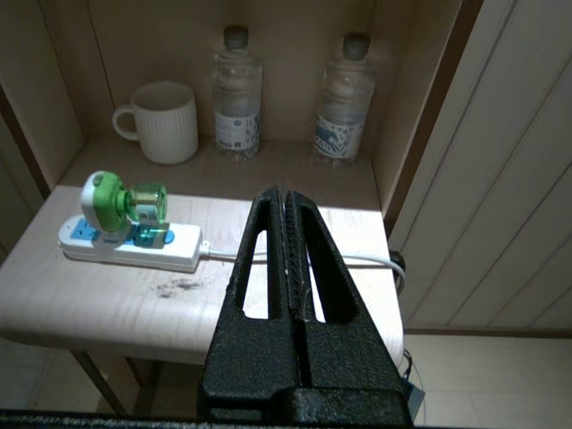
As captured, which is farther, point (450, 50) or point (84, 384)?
point (84, 384)

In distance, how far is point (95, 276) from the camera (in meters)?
0.433

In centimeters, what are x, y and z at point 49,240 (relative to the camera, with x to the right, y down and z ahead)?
(-30.3, 3.3, 46.2)

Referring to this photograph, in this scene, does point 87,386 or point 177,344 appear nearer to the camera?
point 177,344

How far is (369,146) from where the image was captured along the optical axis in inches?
24.79

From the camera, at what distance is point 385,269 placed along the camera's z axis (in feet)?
1.580

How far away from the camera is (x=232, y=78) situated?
523mm

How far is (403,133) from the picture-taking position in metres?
0.484

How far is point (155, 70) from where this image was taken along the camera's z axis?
0.580m

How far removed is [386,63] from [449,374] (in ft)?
3.466

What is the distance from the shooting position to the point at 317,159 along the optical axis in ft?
2.039

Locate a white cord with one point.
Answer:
[373, 258]

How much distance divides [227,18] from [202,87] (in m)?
0.114

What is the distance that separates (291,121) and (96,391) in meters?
0.916

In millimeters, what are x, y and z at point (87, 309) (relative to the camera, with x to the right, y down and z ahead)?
(-227, 109, 415)

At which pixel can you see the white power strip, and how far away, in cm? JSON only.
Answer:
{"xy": [130, 243], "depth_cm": 45.1}

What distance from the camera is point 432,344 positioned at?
1.290m

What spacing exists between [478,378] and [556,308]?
30.2 centimetres
